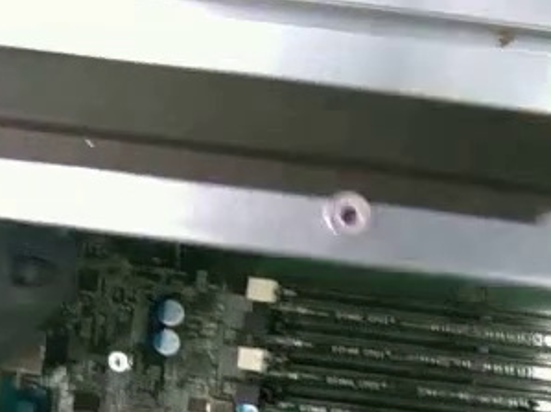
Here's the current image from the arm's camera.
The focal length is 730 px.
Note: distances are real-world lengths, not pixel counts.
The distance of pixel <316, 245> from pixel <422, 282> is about 6 in.
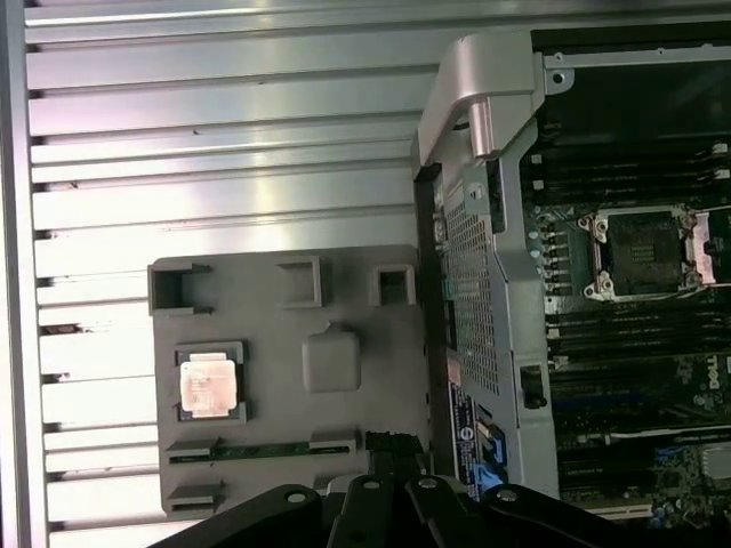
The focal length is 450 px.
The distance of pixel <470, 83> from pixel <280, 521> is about 8 in.
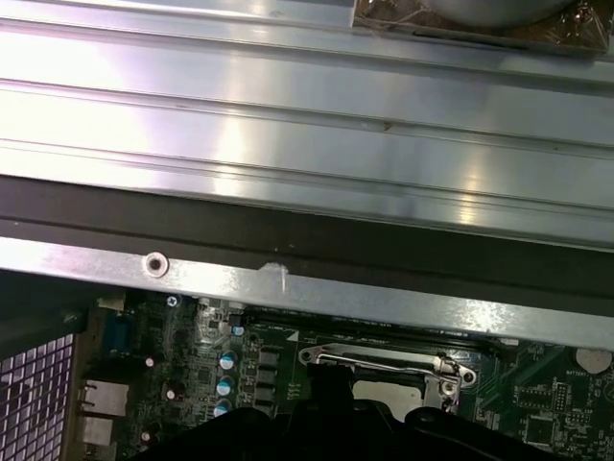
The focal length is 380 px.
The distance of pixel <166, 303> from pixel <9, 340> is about 4 in.
